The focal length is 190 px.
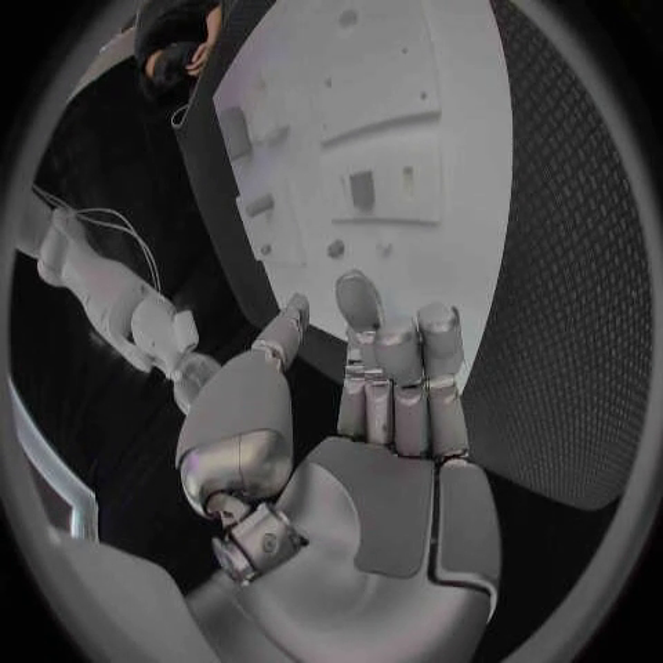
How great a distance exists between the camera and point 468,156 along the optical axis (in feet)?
0.290

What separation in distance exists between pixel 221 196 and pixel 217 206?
0.047 metres

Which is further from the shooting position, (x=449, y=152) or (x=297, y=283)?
(x=297, y=283)

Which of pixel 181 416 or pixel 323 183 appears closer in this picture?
pixel 323 183

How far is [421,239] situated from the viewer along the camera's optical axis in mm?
145

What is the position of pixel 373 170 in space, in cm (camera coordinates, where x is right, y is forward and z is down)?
(3.1, 13.1, -10.7)

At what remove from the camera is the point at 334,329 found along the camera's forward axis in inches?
12.03

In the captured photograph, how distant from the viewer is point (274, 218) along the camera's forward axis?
23.4 centimetres

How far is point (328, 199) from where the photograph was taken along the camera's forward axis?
0.585 feet

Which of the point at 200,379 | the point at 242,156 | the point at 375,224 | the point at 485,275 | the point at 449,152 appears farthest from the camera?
the point at 200,379

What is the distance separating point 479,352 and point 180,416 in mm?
1254

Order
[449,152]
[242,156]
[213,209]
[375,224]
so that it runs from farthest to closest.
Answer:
[213,209] > [242,156] > [375,224] > [449,152]

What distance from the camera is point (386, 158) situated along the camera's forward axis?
0.120 m

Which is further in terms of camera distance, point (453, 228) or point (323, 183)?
point (323, 183)

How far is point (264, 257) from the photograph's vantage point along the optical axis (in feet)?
1.006

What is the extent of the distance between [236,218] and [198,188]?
8.69 inches

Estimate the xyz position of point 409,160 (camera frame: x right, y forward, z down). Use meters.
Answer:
(0.055, 0.111, -0.102)

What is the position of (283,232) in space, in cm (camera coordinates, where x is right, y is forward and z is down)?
(-7.2, 24.0, -11.0)

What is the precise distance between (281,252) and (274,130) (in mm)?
141

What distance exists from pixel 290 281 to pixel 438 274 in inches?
9.37

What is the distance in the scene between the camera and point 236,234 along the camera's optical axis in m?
0.361

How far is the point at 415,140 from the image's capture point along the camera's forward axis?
0.105 m

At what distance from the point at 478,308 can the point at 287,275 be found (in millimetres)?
277
